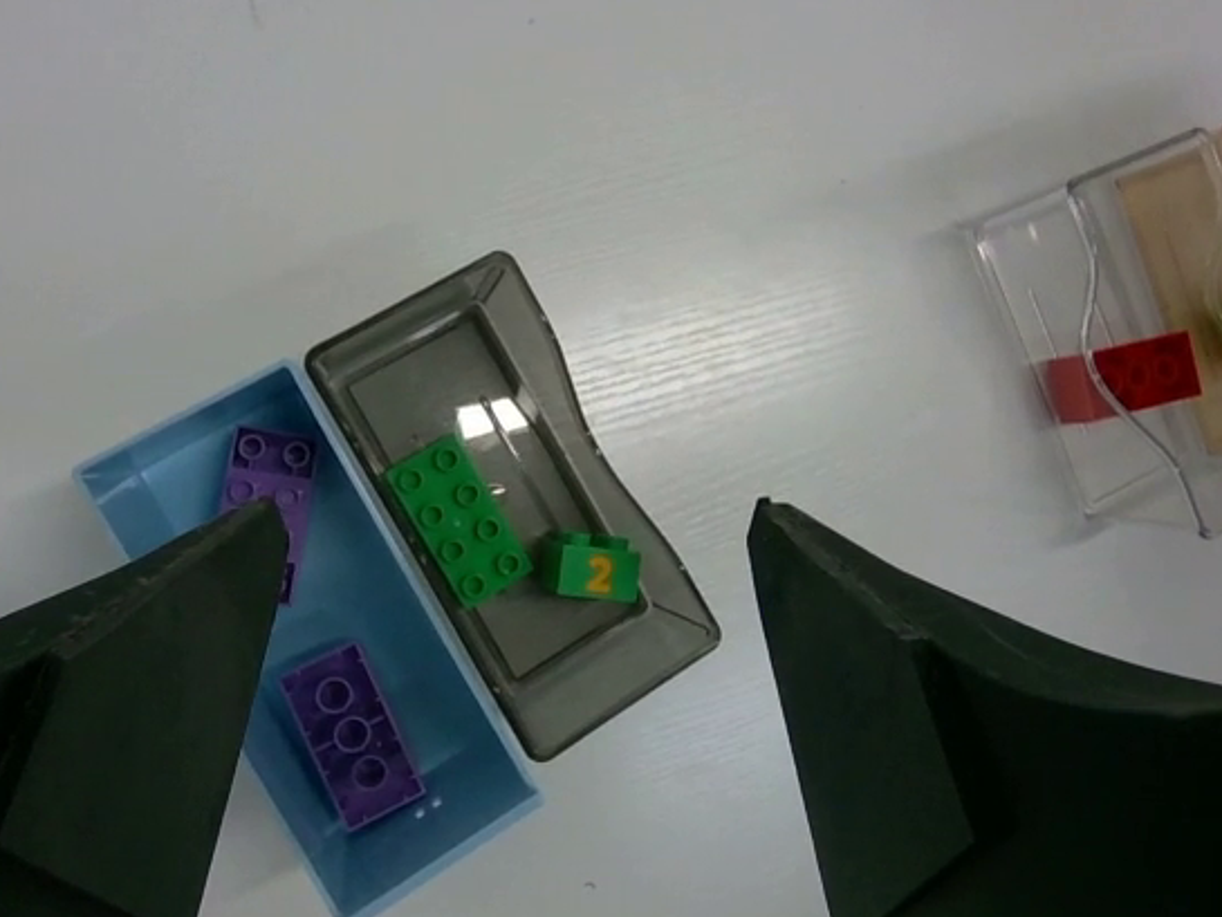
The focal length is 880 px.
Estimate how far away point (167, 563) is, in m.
0.113
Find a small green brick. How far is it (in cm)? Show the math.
Position in the image: (438, 487)
Edges: (419, 453), (500, 590)
Size in the image = √((500 − 419)² + (590 − 453)²) = 159 px
Real size ≈ 6.3 cm
Distance = focal length × real size ÷ size in the image = 880 × 6.3 ÷ 159 = 34.9 cm
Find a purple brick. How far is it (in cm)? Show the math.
Position in the image: (332, 696)
Edges: (316, 658), (386, 813)
Size in the image = √((386 − 316)² + (813 − 658)²) = 170 px
Real size ≈ 6.0 cm
Distance = focal length × real size ÷ size in the image = 880 × 6.0 ÷ 170 = 31.1 cm
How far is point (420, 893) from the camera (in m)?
0.343
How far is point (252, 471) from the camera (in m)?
0.314
